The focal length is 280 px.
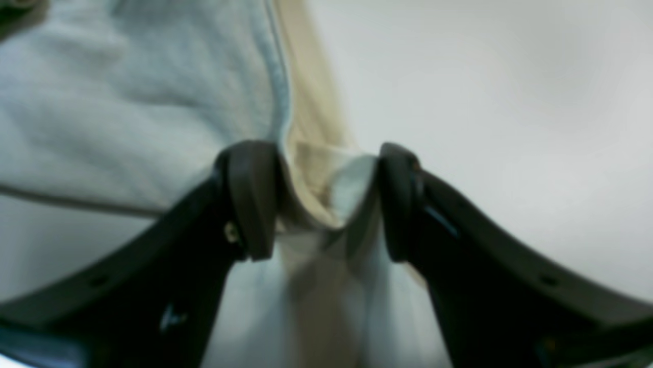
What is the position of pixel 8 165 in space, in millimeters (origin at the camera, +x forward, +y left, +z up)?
(123, 144, 9)

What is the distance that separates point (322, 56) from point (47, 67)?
131mm

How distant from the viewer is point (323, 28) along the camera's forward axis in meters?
0.134

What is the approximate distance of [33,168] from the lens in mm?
123

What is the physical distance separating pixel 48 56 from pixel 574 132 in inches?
9.43

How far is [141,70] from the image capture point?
13.1 cm

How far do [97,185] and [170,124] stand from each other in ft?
0.135

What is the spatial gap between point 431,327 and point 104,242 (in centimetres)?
14.1

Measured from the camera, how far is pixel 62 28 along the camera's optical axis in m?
0.133

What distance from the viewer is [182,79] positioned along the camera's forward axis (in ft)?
0.423

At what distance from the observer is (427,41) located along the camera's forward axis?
127mm

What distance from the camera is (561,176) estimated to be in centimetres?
11.2

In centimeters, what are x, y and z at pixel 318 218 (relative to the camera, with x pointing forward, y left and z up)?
(10.6, 0.3, -1.3)

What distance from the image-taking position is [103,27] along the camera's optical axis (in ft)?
0.438

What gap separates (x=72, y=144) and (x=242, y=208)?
0.104 metres

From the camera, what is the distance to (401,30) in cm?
13.0

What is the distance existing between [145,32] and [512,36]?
171mm

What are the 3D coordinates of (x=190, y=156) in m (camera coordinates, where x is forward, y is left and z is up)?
(0.124, 0.061, 0.012)
